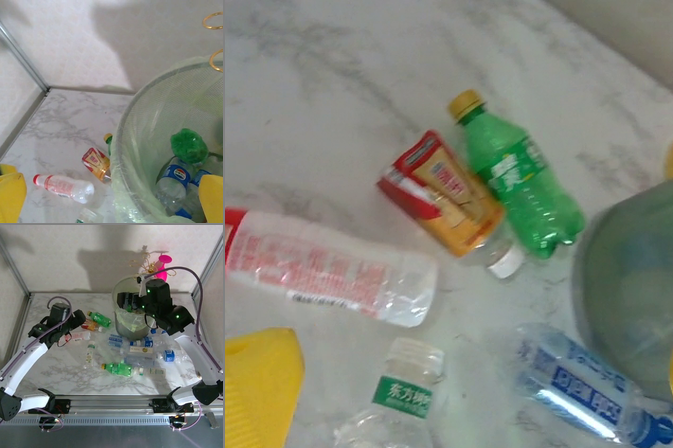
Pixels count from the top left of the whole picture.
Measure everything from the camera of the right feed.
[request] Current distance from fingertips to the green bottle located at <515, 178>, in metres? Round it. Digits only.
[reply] 0.26
